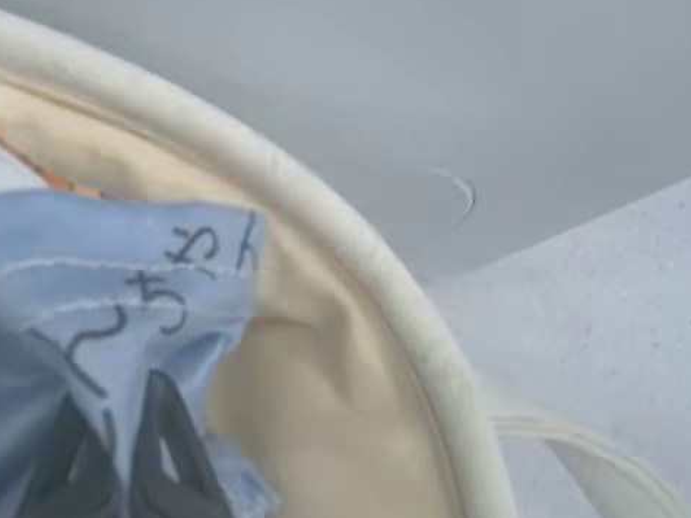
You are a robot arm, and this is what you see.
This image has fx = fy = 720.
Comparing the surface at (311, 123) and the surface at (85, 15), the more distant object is the surface at (311, 123).
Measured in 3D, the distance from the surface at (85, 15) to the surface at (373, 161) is 0.154 m.
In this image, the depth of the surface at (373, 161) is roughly 0.329 m.
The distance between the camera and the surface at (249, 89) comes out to 0.258 m.
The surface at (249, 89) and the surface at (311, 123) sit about 0.038 m from each other.
